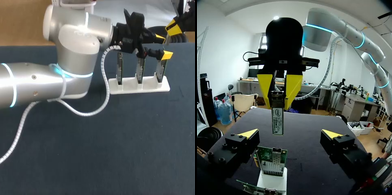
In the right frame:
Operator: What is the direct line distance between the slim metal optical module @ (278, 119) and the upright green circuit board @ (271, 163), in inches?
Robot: approximately 4.1 inches
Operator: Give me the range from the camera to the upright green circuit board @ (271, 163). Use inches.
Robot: approximately 5.2 inches
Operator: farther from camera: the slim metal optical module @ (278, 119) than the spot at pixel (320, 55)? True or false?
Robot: false
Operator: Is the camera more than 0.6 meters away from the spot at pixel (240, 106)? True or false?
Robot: true
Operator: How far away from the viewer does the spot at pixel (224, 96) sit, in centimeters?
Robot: approximately 171.7 centimeters
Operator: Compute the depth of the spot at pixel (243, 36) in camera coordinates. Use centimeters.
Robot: approximately 189.9 centimeters
